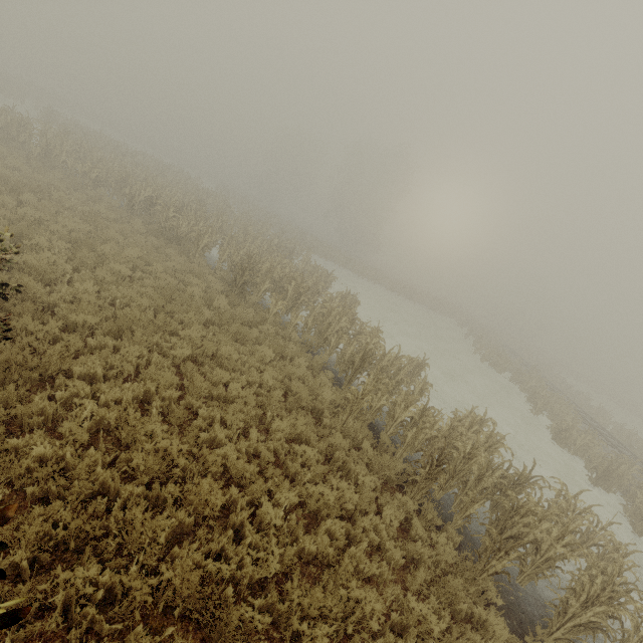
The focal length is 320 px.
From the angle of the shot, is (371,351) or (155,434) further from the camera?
(371,351)

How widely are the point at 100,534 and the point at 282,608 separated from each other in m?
2.40

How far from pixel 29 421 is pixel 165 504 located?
2.45m

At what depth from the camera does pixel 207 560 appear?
168 inches

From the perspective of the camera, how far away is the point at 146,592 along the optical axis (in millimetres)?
3547

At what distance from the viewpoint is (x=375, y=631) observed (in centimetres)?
475

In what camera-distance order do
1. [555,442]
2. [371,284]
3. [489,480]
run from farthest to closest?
[371,284], [555,442], [489,480]

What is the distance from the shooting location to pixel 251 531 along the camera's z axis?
5000 millimetres

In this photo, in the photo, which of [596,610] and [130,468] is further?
[596,610]

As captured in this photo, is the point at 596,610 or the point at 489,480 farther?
the point at 489,480

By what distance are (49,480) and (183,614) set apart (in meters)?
2.45

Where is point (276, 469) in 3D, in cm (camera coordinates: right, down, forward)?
(-84, 279, 606)

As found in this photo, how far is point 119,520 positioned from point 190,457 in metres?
1.40

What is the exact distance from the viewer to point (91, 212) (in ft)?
42.7

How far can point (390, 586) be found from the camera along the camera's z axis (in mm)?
5402

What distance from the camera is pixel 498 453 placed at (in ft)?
29.2

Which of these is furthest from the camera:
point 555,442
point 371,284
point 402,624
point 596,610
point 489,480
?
point 371,284

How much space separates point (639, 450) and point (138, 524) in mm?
30866

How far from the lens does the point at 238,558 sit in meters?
4.42
